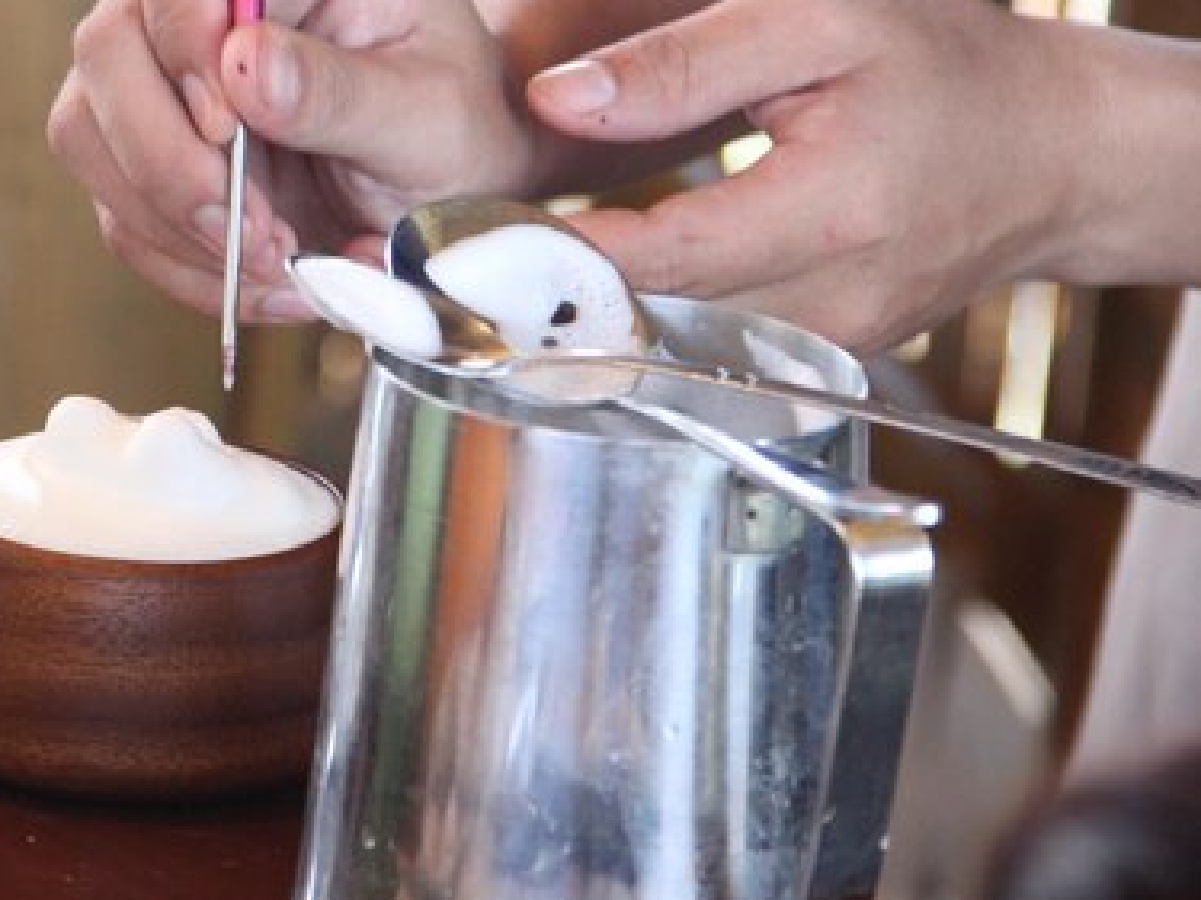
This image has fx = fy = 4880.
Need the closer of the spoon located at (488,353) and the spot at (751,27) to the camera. The spoon located at (488,353)
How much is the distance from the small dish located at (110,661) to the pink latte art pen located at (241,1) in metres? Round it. Around 0.20 m
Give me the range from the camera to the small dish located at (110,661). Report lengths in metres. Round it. Around 0.89 m
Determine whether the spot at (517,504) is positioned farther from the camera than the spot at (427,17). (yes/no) No
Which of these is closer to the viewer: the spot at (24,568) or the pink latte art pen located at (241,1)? The spot at (24,568)
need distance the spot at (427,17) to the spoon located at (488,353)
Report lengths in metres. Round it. Around 0.29 m
